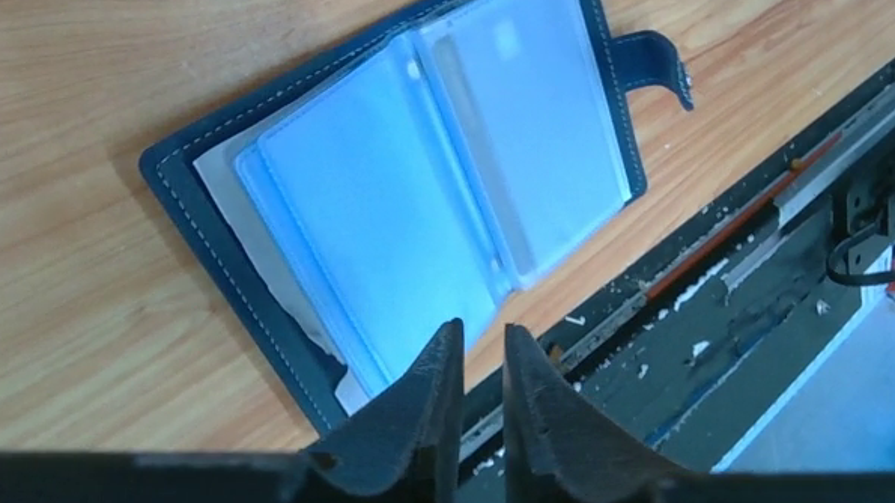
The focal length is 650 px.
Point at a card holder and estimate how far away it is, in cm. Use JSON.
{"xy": [385, 190], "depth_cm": 18.8}
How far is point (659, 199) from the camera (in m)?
0.28
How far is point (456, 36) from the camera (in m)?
0.19
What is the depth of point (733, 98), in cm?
29.3
